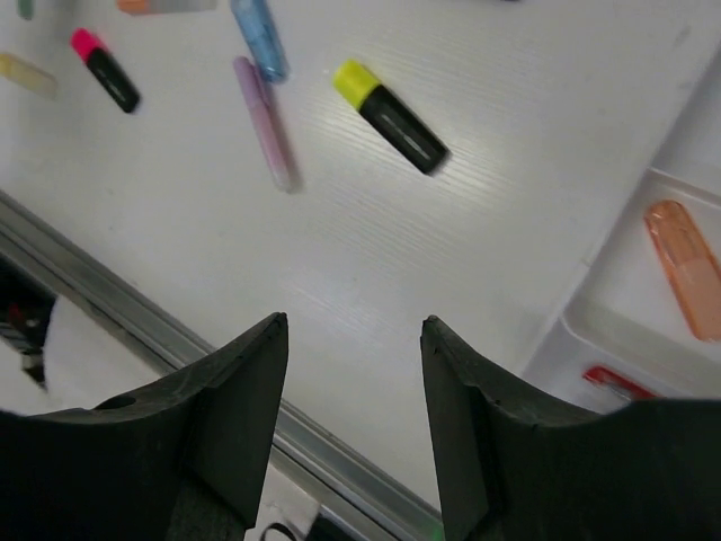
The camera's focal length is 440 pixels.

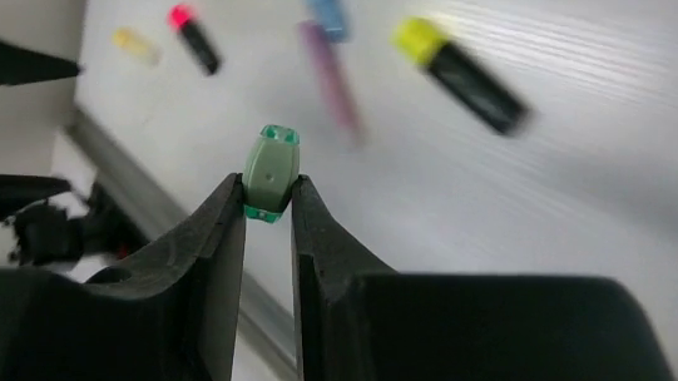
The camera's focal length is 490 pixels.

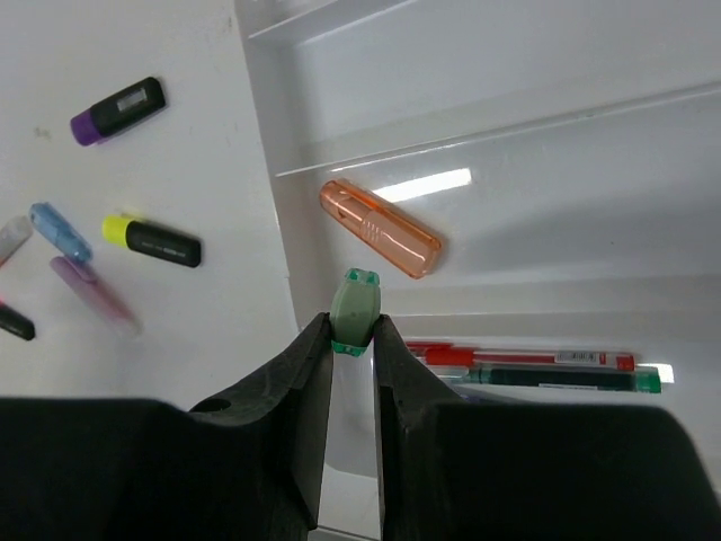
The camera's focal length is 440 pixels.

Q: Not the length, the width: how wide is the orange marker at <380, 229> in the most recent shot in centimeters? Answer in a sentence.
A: Edge to edge, the orange marker at <380, 229> in the most recent shot spans 2.8 centimetres.
